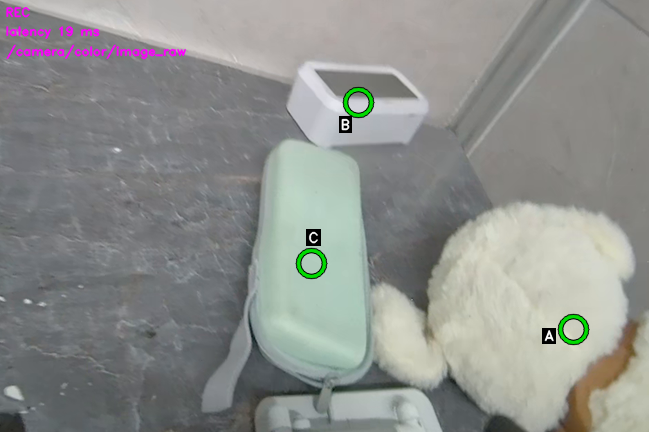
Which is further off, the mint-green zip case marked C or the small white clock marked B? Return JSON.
{"estimate": "small white clock"}
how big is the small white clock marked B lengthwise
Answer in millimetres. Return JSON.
{"estimate_mm": 143}
